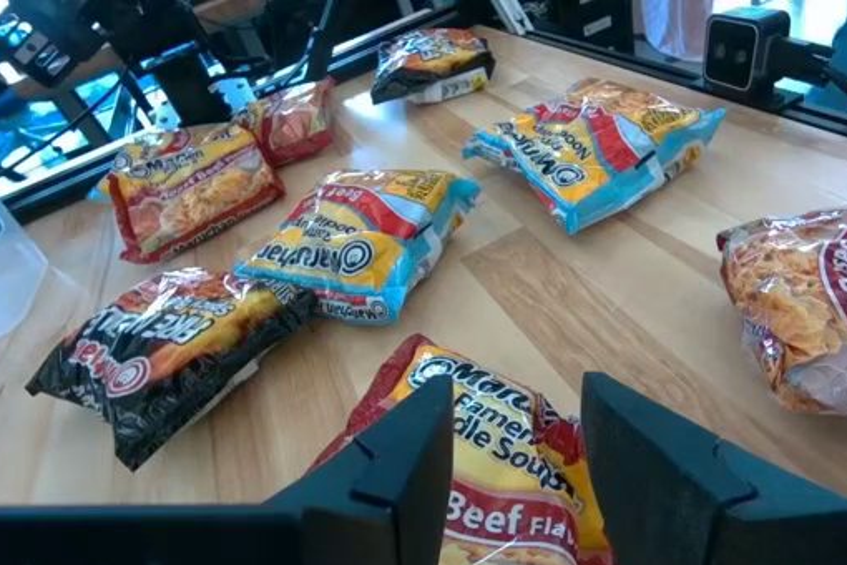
The TCP reaches the red packet near <485, 482> after a tool-frame translation of zero centimetres to the left, six centimetres down and five centimetres forward.
